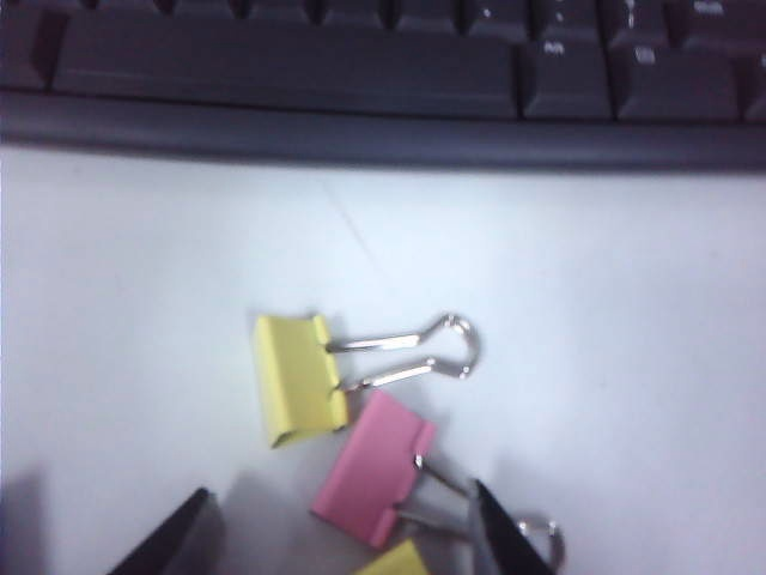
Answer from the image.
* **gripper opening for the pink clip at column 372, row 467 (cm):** 1.3
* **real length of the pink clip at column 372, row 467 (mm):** 21
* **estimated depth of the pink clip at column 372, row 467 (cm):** 8.9
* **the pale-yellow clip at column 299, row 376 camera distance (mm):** 95
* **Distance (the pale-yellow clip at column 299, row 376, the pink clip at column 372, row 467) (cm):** 2.0
